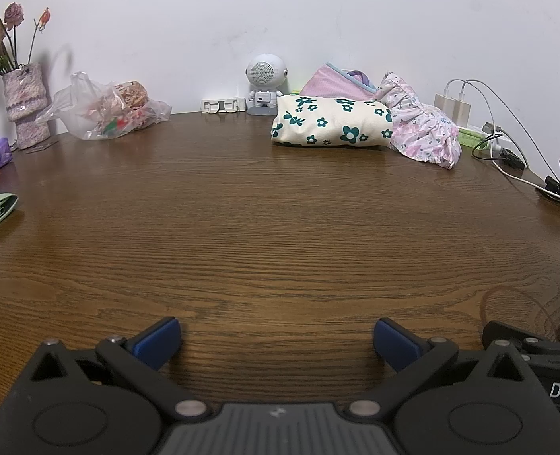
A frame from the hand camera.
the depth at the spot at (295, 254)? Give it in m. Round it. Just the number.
0.21
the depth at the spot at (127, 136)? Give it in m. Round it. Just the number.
0.50
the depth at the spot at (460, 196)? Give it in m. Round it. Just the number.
0.30
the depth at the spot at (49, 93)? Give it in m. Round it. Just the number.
0.59
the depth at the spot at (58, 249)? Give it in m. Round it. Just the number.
0.21
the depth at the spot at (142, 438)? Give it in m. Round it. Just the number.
0.04
